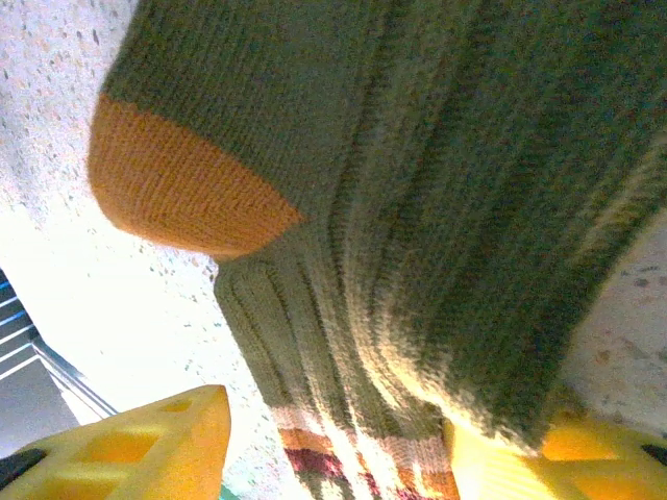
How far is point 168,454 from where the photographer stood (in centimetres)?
6.3

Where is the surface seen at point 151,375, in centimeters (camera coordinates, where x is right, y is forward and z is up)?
(-10.4, 23.0, -6.9)

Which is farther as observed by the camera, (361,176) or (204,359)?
(204,359)

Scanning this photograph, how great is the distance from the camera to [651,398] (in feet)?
0.218

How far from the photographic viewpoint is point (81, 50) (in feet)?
0.392

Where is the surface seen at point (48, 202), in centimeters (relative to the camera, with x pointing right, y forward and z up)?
(-14.1, 19.9, 2.5)

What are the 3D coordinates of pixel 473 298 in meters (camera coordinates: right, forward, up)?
(0.022, 0.064, -0.007)

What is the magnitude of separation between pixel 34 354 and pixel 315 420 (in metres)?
0.490

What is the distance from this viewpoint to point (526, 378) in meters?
0.063

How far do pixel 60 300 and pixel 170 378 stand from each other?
5.01 inches

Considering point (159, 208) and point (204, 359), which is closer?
point (159, 208)

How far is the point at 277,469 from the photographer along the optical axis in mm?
180

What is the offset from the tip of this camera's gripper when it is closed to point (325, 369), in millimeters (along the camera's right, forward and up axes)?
(-4, 4, 7)

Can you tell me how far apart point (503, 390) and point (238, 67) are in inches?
2.75

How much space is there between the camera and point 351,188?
0.237 feet

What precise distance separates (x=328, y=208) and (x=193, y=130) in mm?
29

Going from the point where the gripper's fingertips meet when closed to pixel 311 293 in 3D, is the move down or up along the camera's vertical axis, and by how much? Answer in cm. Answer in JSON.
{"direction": "up", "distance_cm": 2.6}

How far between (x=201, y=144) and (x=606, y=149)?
2.54 inches

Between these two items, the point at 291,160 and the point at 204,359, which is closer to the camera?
the point at 291,160

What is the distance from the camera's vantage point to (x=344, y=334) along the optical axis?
0.087 metres

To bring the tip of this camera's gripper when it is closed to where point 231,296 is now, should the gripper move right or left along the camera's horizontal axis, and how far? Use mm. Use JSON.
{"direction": "left", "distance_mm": 27}

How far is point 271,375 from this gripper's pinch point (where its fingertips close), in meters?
0.026

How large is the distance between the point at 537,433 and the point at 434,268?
0.103ft

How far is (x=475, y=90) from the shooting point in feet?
0.185

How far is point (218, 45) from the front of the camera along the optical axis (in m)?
0.069
